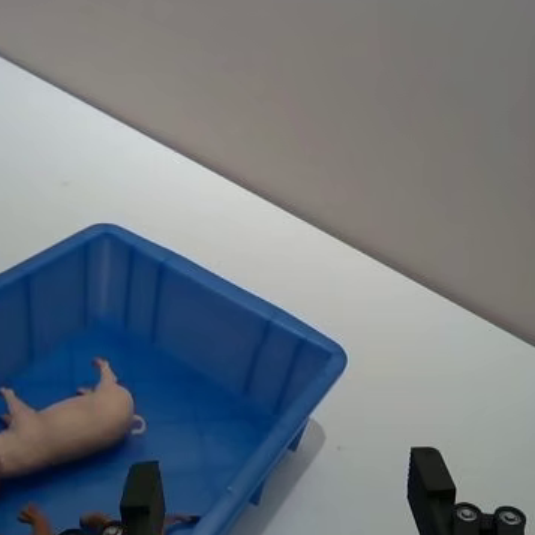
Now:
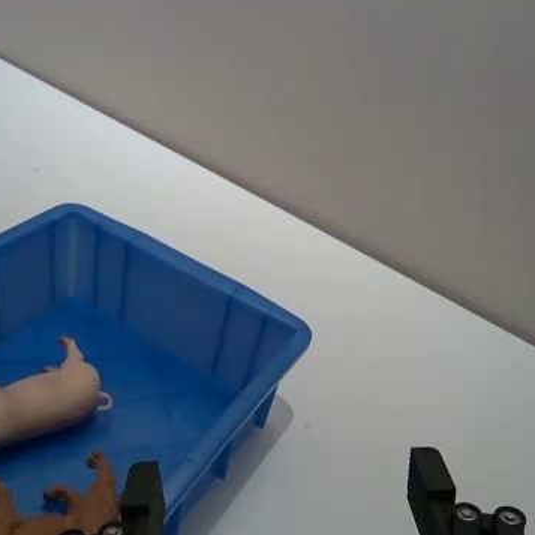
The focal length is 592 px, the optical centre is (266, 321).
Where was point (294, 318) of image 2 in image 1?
[330, 342]
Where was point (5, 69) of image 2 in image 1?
[31, 82]
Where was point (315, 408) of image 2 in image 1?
[347, 430]
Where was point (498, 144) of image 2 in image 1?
[532, 161]
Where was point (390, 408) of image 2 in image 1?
[423, 430]
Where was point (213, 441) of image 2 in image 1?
[254, 472]
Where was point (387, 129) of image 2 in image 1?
[417, 145]
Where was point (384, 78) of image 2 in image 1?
[415, 94]
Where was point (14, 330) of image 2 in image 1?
[46, 350]
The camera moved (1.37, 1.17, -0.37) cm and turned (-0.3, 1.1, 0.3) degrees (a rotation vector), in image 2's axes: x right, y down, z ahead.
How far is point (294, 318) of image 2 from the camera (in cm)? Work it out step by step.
Same point in image 1: (330, 342)
Lens distortion: small
Corrected for the turn = (330, 342) rotated by (0.3, -1.1, -0.3) degrees = (319, 339)
Parallax in x = 319 − 294 = 25 px
Pixels from centre = 319 − 266 = 53 px
Depth = (focal length × move right − pixels from centre × move ahead) / parallax = (592 × 1.37 − 53 × (-0.37)) / 25 = (811.04 − (-19.61)) / 25 = 830.65 / 25 = 33.2 cm
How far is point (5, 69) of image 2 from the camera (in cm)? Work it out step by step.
Same point in image 1: (31, 82)
Lens distortion: small
Corrected for the turn = (31, 82) rotated by (0.3, -1.1, -0.3) degrees = (16, 78)
Parallax in x = 16 − 5 = 11 px
Pixels from centre = 16 − 266 = -250 px
Depth = (focal length × move right − pixels from centre × move ahead) / parallax = (592 × 1.37 − (-250) × (-0.37)) / 11 = (811.04 − 92.5) / 11 = 718.54 / 11 = 65.3 cm
